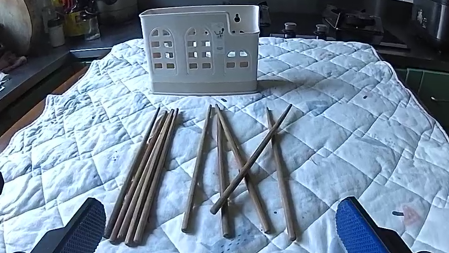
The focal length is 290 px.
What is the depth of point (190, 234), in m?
0.25
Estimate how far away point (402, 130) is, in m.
0.37
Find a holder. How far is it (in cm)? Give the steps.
Position in the image: (200, 50)
Edge pixels: (144, 53), (258, 49)
Size in the image = √((258 − 144)² + (53 − 49)²) = 114 px
Physical size ≈ 19.0 cm
Depth = focal length × physical size / size in the image = 290 × 19.0 / 114 = 48.3 cm
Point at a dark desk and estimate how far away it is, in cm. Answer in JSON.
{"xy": [107, 36], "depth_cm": 99.5}
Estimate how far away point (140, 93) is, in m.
0.51
